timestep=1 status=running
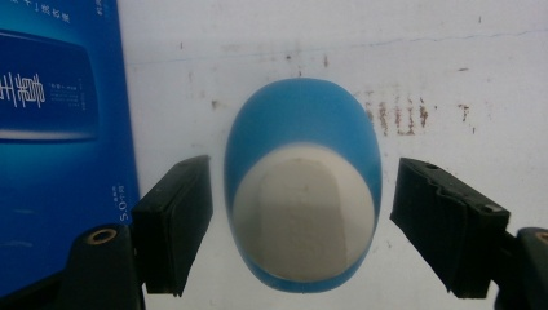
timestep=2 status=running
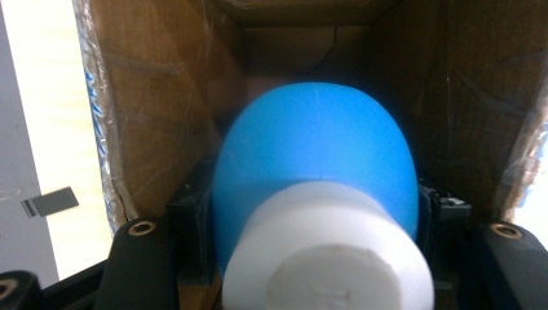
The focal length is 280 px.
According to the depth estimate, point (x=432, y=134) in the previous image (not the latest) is 240 millimeters from the camera.
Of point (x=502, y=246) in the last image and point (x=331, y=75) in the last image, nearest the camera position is point (x=502, y=246) in the last image.
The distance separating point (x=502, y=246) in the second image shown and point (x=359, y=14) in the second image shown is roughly 155 millimeters.
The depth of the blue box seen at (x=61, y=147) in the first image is 180 millimeters.
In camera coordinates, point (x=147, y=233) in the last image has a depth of 66 millimeters.
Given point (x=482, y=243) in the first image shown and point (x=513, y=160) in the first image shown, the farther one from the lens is point (x=513, y=160) in the first image shown.
